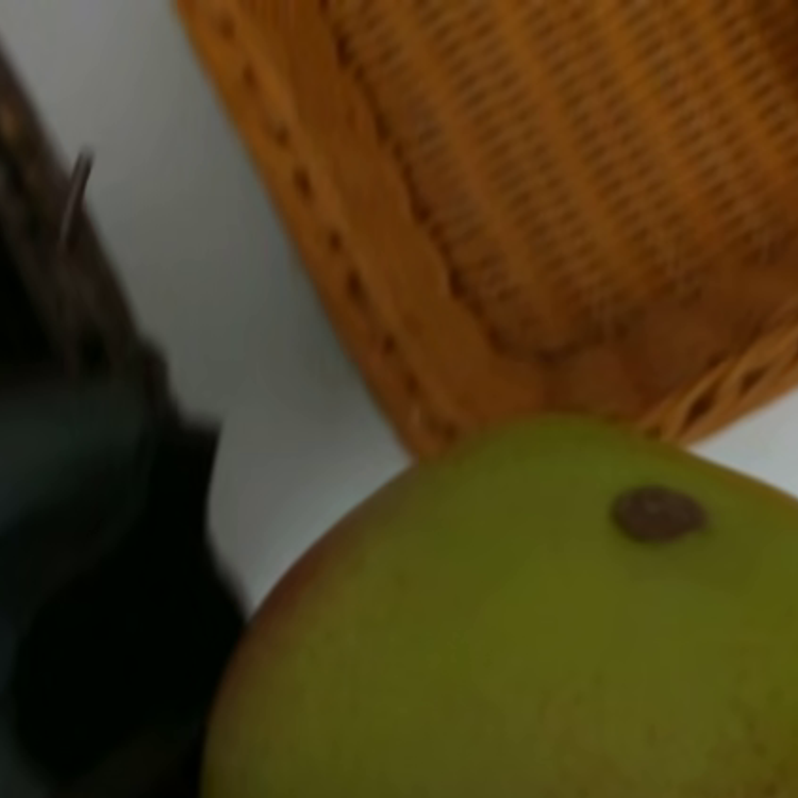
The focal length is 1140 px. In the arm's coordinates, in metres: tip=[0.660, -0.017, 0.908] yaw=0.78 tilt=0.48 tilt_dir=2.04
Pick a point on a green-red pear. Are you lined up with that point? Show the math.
Green-red pear: pixel (578, 700)
Where the gripper would land: (584, 739)
Offset right in the picture ~ -0.008 m
Offset up in the picture ~ 0.011 m
Picture right, in the arm's axes = (cos(yaw), sin(yaw)) = (cos(0.78), sin(0.78)) = (0.711, 0.703)
Picture up, in the arm's axes = (-sin(yaw), cos(yaw)) = (-0.703, 0.711)
Move = offset right * picture right + offset up * picture up = -0.008 * (0.711, 0.703) + 0.011 * (-0.703, 0.711) = (-0.013, 0.002) m
Goal = tip + move = (0.660, -0.017) + (-0.013, 0.002) = (0.647, -0.015) m
Length of the move = sqrt((-0.013)**2 + 0.002**2) = 0.013 m
Lined up (within 0.02 m)? 0.013 < 0.02, so yes
